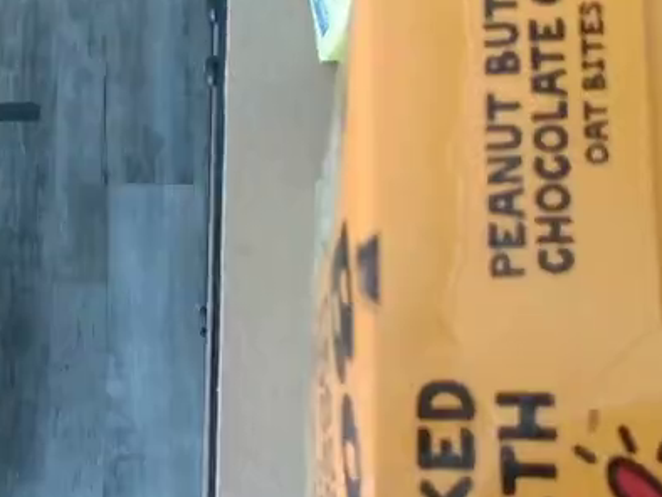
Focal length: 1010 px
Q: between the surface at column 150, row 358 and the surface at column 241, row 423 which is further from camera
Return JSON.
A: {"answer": "surface at column 150, row 358"}
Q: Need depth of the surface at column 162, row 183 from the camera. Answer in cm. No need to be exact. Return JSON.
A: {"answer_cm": 101}
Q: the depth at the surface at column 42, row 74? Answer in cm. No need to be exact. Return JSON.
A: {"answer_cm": 101}
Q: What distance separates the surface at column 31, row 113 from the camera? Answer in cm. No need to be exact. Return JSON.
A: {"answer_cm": 100}
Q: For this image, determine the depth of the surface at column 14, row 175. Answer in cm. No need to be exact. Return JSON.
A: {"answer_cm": 99}
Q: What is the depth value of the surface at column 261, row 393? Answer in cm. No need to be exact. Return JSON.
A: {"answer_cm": 26}
